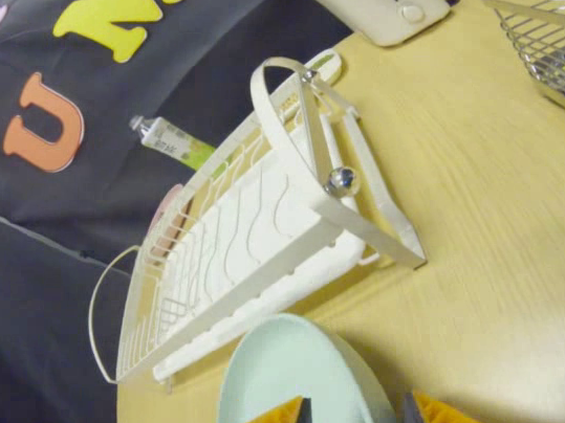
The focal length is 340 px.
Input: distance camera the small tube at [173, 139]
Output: approximately 549 mm
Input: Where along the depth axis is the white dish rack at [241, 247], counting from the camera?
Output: approximately 373 mm
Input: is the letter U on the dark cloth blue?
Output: no, it's orange
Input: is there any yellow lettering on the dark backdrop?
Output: Yes, there's a yellow letter near the top.
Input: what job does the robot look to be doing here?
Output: probably putting a plate in a rack
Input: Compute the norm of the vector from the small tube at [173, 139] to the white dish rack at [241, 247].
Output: approximately 296 mm
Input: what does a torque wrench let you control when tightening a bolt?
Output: how much torque is applied
